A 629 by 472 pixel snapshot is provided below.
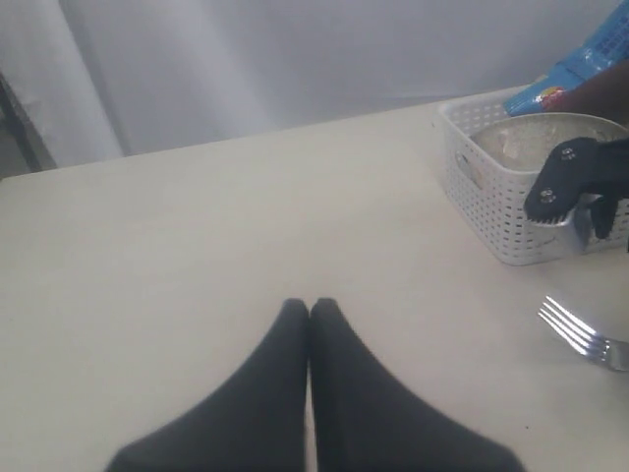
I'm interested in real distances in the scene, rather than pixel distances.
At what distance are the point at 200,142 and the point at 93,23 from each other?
221 mm

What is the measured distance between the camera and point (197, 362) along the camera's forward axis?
0.369 metres

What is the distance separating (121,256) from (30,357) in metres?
0.129

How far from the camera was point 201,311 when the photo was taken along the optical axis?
0.416 m

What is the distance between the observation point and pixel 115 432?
0.329m

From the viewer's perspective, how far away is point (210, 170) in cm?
63.4

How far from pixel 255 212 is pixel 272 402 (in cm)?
46.8

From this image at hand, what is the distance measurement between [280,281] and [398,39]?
51.6cm

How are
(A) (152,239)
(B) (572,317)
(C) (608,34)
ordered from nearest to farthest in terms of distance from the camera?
1. (B) (572,317)
2. (C) (608,34)
3. (A) (152,239)

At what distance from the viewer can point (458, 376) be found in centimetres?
32.9

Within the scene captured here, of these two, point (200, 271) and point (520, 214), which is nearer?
point (520, 214)

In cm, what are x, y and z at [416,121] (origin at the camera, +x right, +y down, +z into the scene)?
(14.3, -12.8, 67.0)

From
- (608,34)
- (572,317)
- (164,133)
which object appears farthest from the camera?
(164,133)

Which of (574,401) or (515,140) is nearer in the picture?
(574,401)

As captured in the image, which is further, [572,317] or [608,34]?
[608,34]

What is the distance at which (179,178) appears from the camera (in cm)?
62.5

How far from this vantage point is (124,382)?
36.4 centimetres

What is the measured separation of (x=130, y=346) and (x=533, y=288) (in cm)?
32.5

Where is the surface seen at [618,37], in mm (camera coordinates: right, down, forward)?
(262, -151, 418)

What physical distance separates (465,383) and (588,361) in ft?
0.273

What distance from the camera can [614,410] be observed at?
29.5cm

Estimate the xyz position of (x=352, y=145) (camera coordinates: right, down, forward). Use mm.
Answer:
(53, -92, 640)

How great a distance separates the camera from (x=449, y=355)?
0.344m
